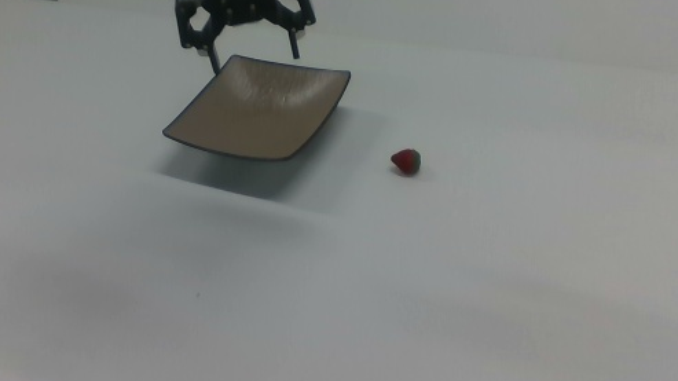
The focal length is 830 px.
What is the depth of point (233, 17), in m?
0.906
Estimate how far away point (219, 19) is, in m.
0.900
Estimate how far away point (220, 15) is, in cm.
89.5
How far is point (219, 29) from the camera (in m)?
0.908
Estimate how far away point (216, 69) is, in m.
0.950
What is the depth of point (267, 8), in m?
0.894
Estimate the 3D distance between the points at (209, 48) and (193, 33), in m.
0.025
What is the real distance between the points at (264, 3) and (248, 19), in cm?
2.8
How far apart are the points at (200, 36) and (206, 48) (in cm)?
1.6
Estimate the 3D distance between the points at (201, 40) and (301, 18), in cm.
11.3
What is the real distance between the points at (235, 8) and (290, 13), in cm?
6.7
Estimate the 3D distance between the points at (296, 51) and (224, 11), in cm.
10.1
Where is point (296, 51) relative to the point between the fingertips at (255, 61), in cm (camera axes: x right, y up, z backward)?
4.6, 1.1, 2.0
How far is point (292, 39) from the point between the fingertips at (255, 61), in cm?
5.7
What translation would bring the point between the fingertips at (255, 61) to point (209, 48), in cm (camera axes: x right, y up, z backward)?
-5.1, 1.4, 2.5
